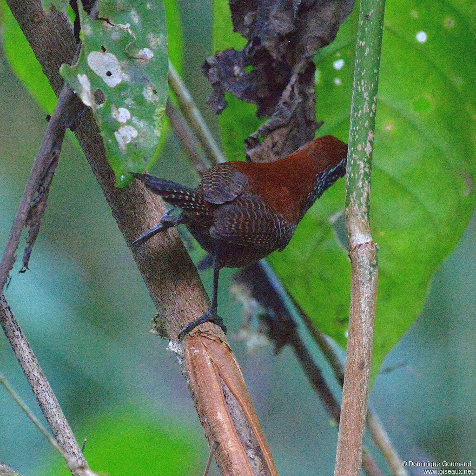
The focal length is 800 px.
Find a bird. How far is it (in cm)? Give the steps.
Pixel: (247, 206)
Opposite edges: (133, 248), (346, 151)
Apparent size = sqrt((346 - 133)^2 + (248 - 151)^2) = 234 px
True size: about 12.3 cm
Depth = focal length * true size / apparent size = 800 * 12.3 / 234 = 42.1 cm
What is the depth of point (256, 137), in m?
0.421
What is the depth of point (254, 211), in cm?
41.9
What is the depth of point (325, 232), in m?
0.423
